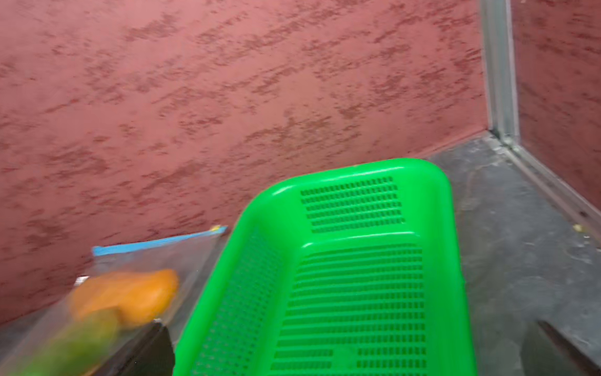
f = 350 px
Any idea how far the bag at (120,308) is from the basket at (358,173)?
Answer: About 36.5 centimetres
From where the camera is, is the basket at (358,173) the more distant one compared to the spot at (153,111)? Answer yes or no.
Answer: No
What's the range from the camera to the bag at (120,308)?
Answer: About 53.7 centimetres
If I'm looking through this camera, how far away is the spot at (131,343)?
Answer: About 9.8 centimetres
